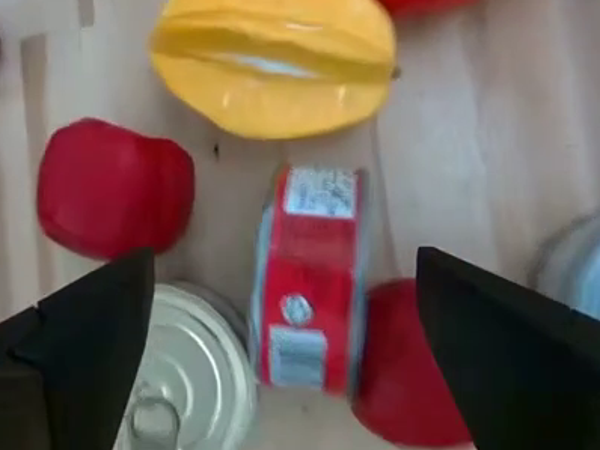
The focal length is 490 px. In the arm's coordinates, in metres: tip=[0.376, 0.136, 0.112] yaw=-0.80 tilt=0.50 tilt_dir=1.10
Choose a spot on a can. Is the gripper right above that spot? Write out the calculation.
Can: at (306, 315)
Going straight down, the gripper lands at: (295, 256)
Error right in the picture ~ 0.004 m
Error up in the picture ~ -0.018 m
Picture right, in the arm's axes = (cos(yaw), sin(yaw)) = (cos(-0.80), sin(-0.80)) = (0.697, -0.717)
Picture up, in the arm's axes = (-sin(yaw), cos(yaw)) = (0.717, 0.697)
Move = error right * picture right + error up * picture up = 0.004 * (0.697, -0.717) + (-0.018) * (0.717, 0.697) = (-0.010, -0.015) m
New position = tip + move = (0.376, 0.136) + (-0.010, -0.015) = (0.366, 0.121) m
Distance to move = sqrt((-0.010)**2 + (-0.015)**2) = 0.018 m
Lined up (within 0.02 m)? 0.018 < 0.02, so yes
